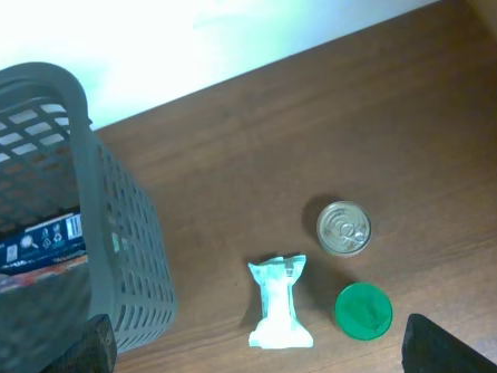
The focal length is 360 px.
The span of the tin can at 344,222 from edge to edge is 0.071 m.
